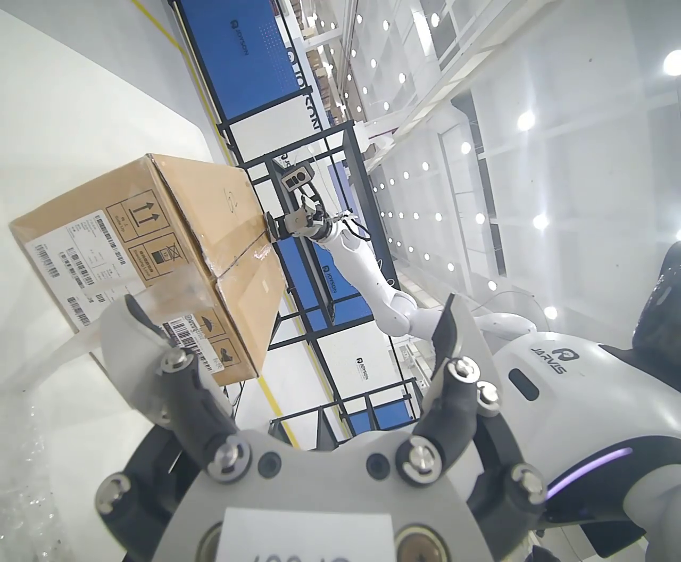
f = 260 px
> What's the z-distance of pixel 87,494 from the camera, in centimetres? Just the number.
20.7
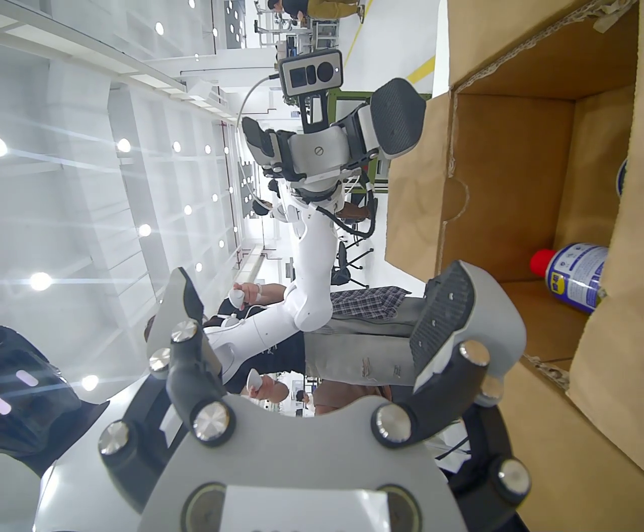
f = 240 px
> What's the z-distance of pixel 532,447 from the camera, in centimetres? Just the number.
15.4
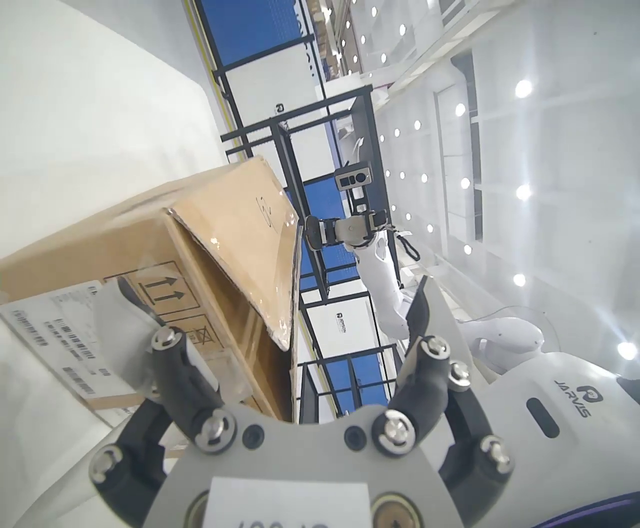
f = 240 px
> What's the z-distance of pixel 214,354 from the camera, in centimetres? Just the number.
16.5
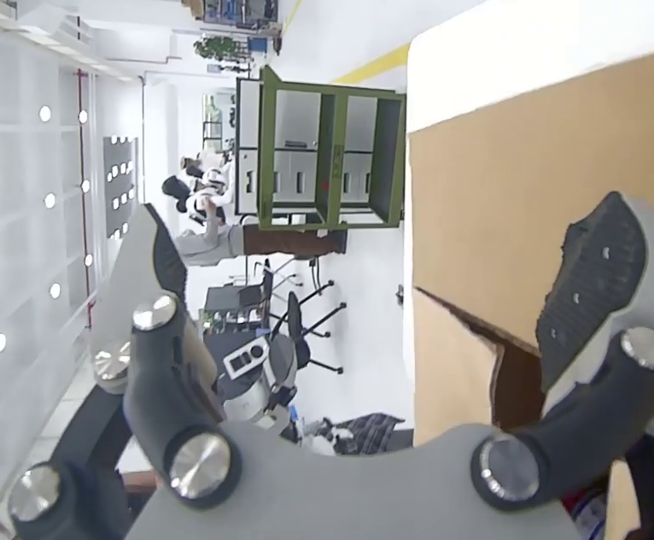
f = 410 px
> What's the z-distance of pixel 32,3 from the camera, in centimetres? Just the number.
519.2
